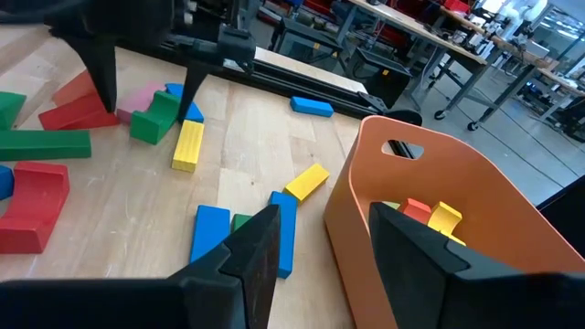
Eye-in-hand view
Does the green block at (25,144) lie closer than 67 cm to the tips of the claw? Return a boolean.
True
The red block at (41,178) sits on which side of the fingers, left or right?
My answer: left.
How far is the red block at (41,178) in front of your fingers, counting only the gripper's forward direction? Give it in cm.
About 10 cm.
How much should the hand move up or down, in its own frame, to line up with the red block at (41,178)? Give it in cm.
It's 3 cm down in the gripper's frame.
